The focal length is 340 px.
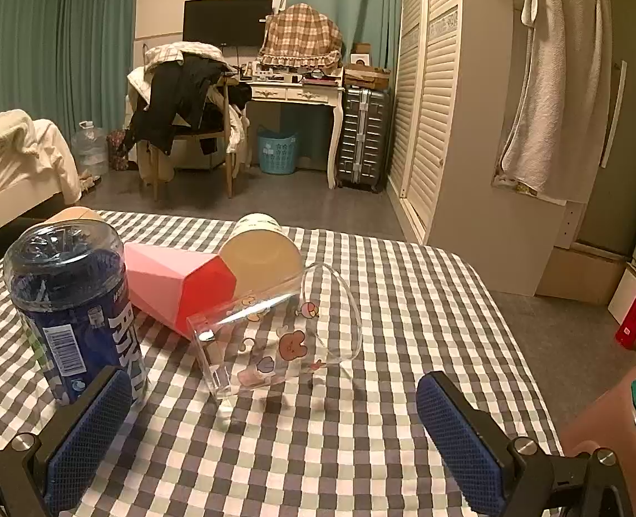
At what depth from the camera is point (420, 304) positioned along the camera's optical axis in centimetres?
32.6

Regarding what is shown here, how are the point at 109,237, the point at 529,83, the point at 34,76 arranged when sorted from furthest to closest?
1. the point at 34,76
2. the point at 529,83
3. the point at 109,237

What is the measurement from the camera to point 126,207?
69.07 inches

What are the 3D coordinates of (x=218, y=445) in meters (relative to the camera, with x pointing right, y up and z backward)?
(-0.054, -0.107, -0.169)

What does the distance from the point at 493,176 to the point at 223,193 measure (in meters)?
1.571

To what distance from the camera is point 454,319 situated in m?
0.308

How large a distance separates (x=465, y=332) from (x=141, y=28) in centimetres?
333.9

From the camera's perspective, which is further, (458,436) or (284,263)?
(284,263)

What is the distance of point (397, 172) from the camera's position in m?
2.173

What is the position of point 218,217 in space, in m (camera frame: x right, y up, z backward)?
(-0.521, 0.221, -1.757)

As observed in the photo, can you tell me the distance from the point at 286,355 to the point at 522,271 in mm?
1450

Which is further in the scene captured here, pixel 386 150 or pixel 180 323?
pixel 386 150

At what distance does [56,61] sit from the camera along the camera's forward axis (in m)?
2.273

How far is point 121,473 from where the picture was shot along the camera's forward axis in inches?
5.39

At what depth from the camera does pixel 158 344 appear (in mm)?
233

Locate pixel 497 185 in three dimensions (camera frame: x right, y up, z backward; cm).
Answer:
(68.4, 27.7, -115.0)

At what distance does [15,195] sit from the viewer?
37.35 inches

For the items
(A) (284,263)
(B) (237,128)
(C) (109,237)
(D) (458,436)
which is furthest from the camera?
(B) (237,128)

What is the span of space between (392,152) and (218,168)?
51.10 inches

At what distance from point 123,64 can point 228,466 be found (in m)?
3.433

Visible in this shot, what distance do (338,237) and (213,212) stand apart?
1508mm

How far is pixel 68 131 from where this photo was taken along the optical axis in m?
2.652

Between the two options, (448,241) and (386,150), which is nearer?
(448,241)
